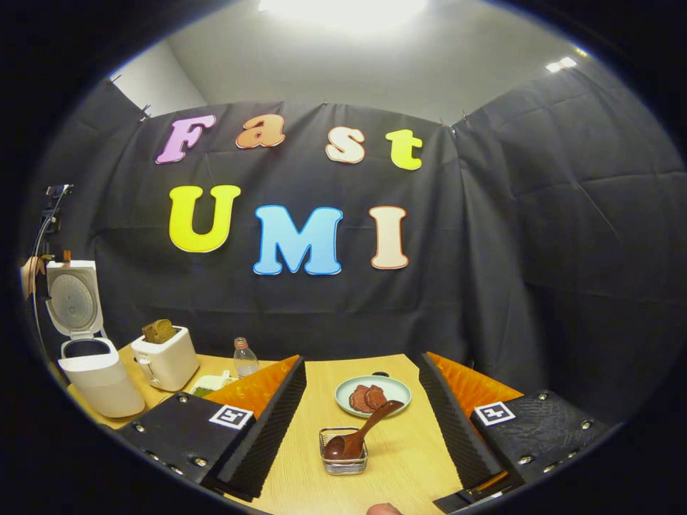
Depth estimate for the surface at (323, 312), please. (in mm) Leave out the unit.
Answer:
862
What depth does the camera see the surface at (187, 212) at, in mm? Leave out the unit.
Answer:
781
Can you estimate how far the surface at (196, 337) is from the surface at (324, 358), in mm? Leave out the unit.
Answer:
552
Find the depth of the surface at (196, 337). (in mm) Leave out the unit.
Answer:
763
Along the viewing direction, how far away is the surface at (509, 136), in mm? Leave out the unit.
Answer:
699
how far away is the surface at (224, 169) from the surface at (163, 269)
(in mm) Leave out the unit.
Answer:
542
